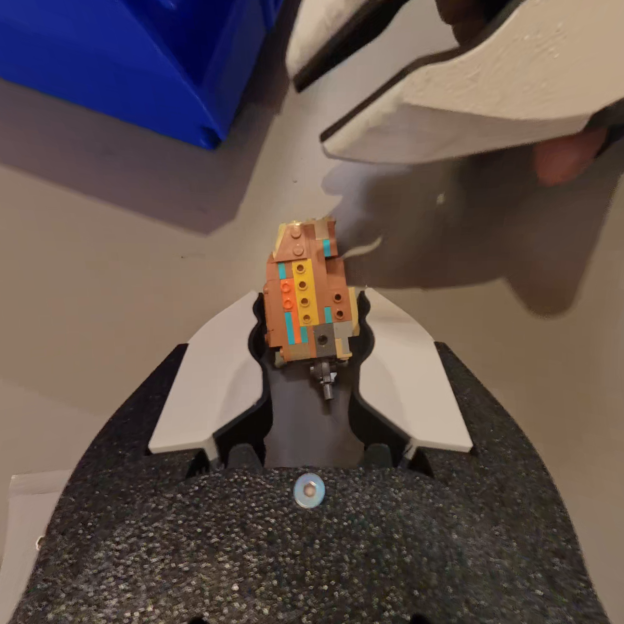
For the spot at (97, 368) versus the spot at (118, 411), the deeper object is the spot at (97, 368).
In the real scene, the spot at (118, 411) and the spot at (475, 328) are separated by 163 millimetres, point to point.
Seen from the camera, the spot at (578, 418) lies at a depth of 143 millimetres.
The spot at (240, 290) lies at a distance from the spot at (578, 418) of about 199 millimetres.
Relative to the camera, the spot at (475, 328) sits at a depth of 146 millimetres.
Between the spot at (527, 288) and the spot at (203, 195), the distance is 191 millimetres.
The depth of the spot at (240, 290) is 147 millimetres.
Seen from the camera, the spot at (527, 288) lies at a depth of 147 millimetres.
